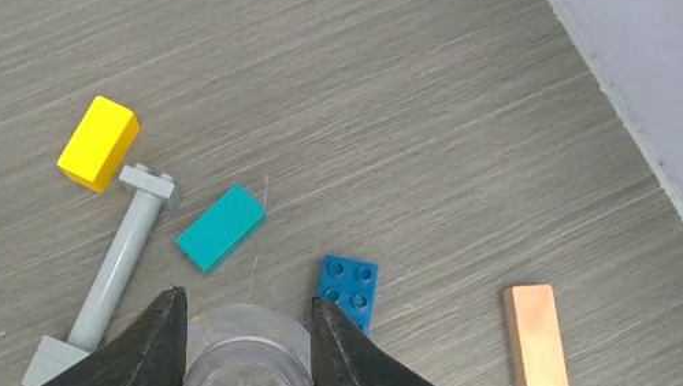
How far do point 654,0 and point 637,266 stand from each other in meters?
0.16

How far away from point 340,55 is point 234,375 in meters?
0.31

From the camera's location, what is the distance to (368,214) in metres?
0.38

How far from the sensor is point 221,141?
37.9cm

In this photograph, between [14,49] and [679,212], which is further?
[679,212]

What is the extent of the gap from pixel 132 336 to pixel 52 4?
1.183 feet

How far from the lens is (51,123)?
1.199ft

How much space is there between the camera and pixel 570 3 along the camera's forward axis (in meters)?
0.45

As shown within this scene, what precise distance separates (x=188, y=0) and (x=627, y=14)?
0.953ft

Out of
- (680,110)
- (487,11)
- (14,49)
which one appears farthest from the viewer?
(487,11)

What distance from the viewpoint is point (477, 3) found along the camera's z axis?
0.44m

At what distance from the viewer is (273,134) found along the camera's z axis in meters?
0.39

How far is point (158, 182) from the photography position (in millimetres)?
331

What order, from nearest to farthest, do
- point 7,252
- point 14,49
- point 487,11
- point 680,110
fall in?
point 7,252, point 14,49, point 680,110, point 487,11

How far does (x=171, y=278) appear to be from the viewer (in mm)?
347

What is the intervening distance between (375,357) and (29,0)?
39.7 cm

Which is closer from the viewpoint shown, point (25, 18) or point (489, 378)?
point (489, 378)

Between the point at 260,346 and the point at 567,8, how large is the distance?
1.297ft

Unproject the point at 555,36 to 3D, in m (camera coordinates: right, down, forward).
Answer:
(0.144, -0.106, 0.439)

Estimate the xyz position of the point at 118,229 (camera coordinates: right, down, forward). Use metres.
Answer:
(-0.129, 0.021, 0.328)

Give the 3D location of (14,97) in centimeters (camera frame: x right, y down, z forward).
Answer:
(-21.4, -6.3, 36.7)

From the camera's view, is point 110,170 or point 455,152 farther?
point 455,152

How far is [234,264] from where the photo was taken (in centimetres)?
35.5
